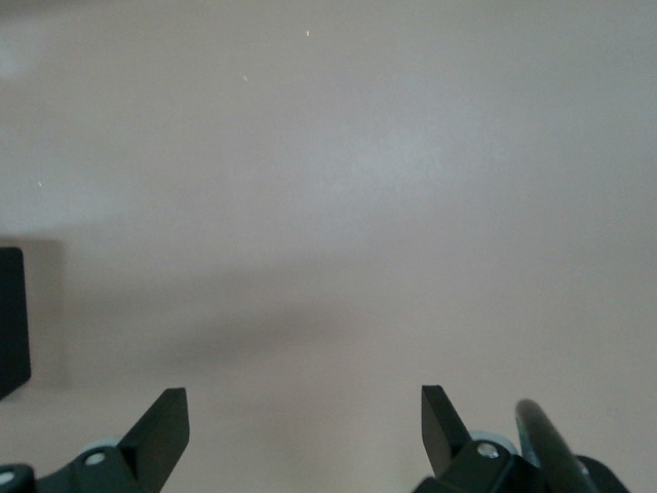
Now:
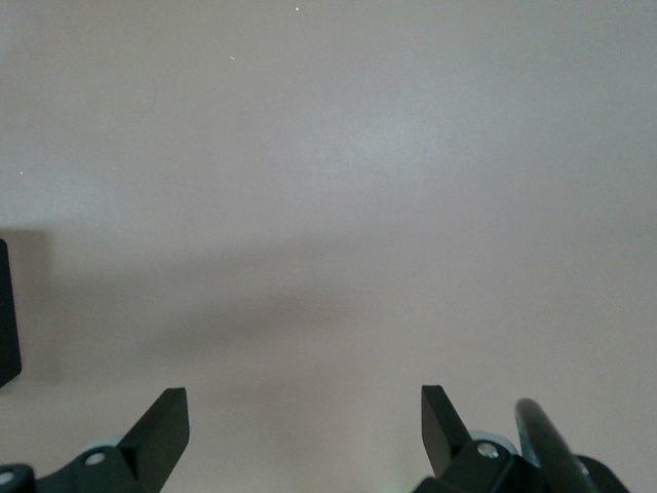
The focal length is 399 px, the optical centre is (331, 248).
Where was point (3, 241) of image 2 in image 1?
[19, 250]
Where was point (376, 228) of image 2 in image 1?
[380, 242]
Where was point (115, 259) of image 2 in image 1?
[126, 268]
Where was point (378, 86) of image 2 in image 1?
[384, 106]
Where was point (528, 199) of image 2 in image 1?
[528, 216]
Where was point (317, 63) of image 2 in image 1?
[326, 84]
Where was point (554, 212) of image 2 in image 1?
[554, 228]
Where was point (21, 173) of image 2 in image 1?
[39, 184]
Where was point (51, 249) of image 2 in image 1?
[65, 257]
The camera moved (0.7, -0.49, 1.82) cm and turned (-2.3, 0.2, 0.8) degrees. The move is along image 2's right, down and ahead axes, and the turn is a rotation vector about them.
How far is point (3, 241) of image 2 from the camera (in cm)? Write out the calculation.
Match in image 1: (19, 250)
Lens distortion: small
Without the rotation = (19, 250) rotated by (2.3, -0.2, -0.8) degrees = (17, 238)
Shift in x = 17 − 3 = 14 px
Pixels from centre = 17 − 331 = -314 px
Depth = (focal length × move right − pixels from centre × move ahead) / shift = (399 × 0.7 − (-314) × 1.82) / 14 = (279.3 − (-571.48)) / 14 = 850.78 / 14 = 60.8 cm
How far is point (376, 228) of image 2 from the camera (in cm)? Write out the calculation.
Match in image 1: (380, 242)
Lens distortion: small
Without the rotation = (380, 242) rotated by (2.3, -0.2, -0.8) degrees = (378, 225)
Shift in y = 225 − 228 = -3 px, too small to triangulate
Depth ≈ 60.7 cm
